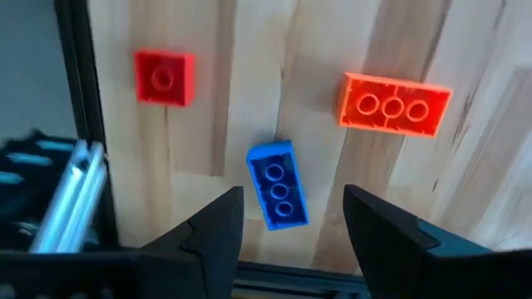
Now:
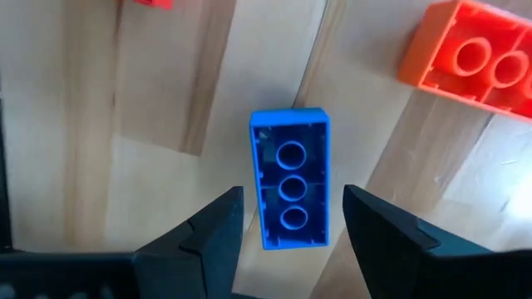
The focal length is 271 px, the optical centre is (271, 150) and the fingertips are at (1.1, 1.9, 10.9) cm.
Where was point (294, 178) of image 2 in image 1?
[279, 185]
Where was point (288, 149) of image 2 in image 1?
[272, 169]
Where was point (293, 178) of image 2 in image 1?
[278, 185]
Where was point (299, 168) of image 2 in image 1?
[281, 179]
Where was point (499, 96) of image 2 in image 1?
[394, 122]
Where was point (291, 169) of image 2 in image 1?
[276, 180]
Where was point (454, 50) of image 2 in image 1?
[356, 102]
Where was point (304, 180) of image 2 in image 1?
[285, 186]
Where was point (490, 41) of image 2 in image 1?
[375, 95]
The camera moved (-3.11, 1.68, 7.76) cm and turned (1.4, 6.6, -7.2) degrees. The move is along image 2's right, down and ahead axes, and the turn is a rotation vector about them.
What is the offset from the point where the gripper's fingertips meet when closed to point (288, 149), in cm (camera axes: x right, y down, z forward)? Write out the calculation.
Match in image 1: (272, 169)
Lens distortion: small
Corrected for the turn = (272, 169) rotated by (-1.4, -6.6, 7.2) degrees = (238, 174)
Parallax in x = 238 - 288 = -50 px
Pixels from centre = 238 - 271 = -33 px
Depth = (focal length * move right - pixels from centre * move ahead) / parallax = (271 * (-3.11) - (-33) * 7.76) / (-50) = (-842.81 - (-256.08)) / (-50) = -586.73 / (-50) = 11.7 cm
Right of the camera = (x - centre x) * depth / focal length = (288 - 271) * 11.7 / 271 = 0.7 cm
Down from the camera = (y - centre y) * depth / focal length = (149 - 150) * 11.7 / 271 = 0.0 cm
From the fingertips = (right, down, depth) - fingertips = (0.7, 0.0, 11.7) - (1.1, 1.9, 10.9) = (-0.4, -1.9, 0.8) cm
Is that point where the fingertips would close? maybe
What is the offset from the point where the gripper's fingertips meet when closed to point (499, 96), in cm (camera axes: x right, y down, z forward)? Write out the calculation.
Match in image 1: (394, 122)
Lens distortion: small
Corrected for the turn = (394, 122) rotated by (-1.4, -6.6, 7.2) degrees = (360, 143)
Parallax in x = 360 - 499 = -139 px
Pixels from centre = 360 - 271 = 89 px
Depth = (focal length * move right - pixels from centre * move ahead) / parallax = (271 * (-3.11) - 89 * 7.76) / (-139) = (-842.81 - 690.64) / (-139) = -1533.45 / (-139) = 11.0 cm
Right of the camera = (x - centre x) * depth / focal length = (499 - 271) * 11.0 / 271 = 9.3 cm
Down from the camera = (y - centre y) * depth / focal length = (96 - 150) * 11.0 / 271 = -2.2 cm
From the fingertips = (right, down, depth) - fingertips = (9.3, -2.2, 11.0) - (1.1, 1.9, 10.9) = (8.2, -4.1, 0.1) cm
Is that point where the fingertips would close? no
